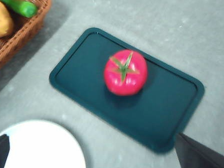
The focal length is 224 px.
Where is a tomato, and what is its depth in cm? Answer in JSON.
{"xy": [125, 72], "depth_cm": 37.1}
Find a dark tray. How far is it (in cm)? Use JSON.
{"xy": [163, 112], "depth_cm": 40.5}
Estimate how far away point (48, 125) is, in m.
0.40
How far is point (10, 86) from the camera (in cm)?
44.9
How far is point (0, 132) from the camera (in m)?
0.40
